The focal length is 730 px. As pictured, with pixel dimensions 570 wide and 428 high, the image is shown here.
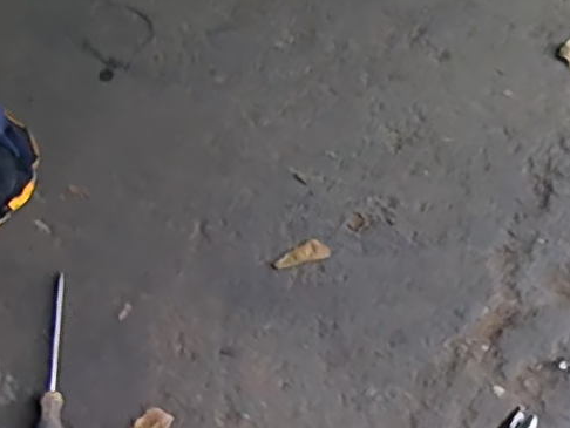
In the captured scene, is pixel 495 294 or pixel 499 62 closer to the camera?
pixel 495 294

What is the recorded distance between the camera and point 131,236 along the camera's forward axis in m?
0.796

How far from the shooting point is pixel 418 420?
0.682 metres

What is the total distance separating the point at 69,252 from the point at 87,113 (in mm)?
190

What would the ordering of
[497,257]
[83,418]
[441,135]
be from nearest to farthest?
[83,418] < [497,257] < [441,135]

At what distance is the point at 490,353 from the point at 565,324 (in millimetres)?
82

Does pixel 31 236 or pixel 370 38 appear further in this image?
pixel 370 38

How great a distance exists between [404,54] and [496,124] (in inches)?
5.68

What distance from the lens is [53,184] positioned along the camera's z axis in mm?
836

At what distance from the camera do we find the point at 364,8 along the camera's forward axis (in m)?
0.937

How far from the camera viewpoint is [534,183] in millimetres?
801

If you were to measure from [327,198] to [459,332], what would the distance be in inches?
8.03

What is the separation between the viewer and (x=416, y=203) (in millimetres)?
800

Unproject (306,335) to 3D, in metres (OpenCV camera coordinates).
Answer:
(0.022, 0.124, 0.726)

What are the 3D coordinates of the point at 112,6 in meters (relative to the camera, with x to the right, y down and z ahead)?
(-0.223, -0.266, 0.964)

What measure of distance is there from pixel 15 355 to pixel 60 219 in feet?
0.534

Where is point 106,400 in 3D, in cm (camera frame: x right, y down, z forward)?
(-17.5, 18.3, 69.6)

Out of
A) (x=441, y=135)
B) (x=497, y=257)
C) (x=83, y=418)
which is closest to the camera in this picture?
(x=83, y=418)

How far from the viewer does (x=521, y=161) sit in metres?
0.817

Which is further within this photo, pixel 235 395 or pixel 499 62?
pixel 499 62

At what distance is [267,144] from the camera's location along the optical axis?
84.1 cm

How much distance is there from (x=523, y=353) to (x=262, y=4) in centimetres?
54.1

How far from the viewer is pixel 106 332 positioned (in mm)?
738
